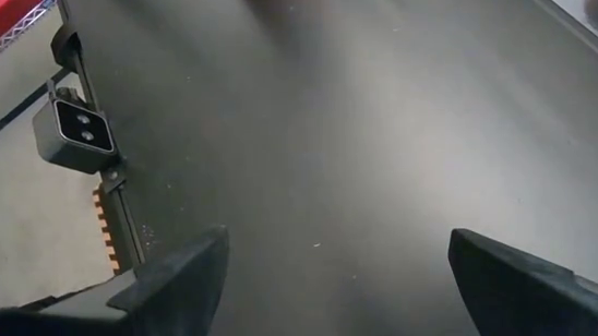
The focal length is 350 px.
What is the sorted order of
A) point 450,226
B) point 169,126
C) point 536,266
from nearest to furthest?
point 536,266 < point 450,226 < point 169,126

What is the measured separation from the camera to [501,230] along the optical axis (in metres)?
0.18

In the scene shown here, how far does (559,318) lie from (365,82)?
18.8 centimetres

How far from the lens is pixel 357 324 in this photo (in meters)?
0.19

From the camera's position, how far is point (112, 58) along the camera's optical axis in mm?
338

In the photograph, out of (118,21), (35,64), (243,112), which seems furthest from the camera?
(35,64)

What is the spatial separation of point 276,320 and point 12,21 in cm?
180.7

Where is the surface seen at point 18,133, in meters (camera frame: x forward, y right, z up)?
(1.853, -1.455, 0.178)

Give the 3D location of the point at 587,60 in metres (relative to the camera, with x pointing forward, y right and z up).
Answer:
(0.187, 0.155, 0.058)

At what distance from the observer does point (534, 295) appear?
0.07m

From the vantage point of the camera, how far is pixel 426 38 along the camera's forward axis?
0.739 ft

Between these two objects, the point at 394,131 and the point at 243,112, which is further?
the point at 243,112

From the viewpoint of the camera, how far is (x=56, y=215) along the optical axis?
1.56 meters

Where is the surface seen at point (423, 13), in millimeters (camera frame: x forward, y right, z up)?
(231, 82, 101)

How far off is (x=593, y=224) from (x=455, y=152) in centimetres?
7.2

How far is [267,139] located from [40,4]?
1661mm

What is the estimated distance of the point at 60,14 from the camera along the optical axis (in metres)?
0.40

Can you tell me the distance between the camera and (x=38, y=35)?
2.03 m

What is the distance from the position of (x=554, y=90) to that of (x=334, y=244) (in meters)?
0.15

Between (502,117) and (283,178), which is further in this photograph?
(283,178)

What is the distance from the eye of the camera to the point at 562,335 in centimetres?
6.4

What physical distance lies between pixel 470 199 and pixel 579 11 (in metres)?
0.12
